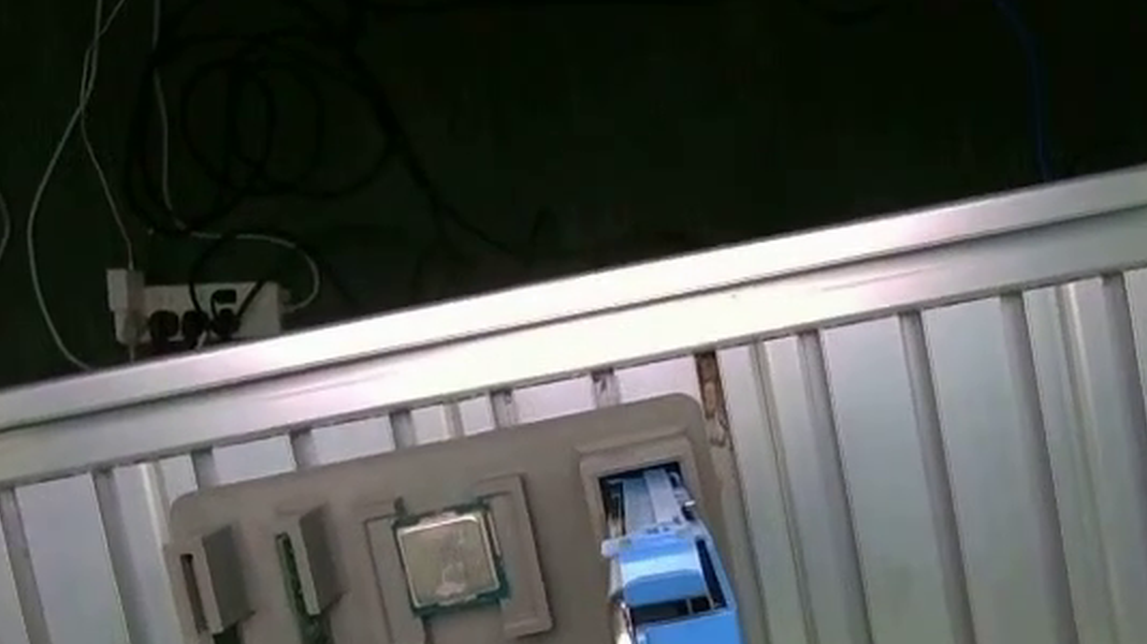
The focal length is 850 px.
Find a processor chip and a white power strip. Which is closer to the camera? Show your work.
Processor chip: at (445, 546), depth: about 30.9 cm
White power strip: at (134, 301), depth: about 113.0 cm
Comparison: 30.9 < 113.0
Closer: processor chip
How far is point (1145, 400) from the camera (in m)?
0.326
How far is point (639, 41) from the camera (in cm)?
112.3
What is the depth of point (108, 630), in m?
0.331
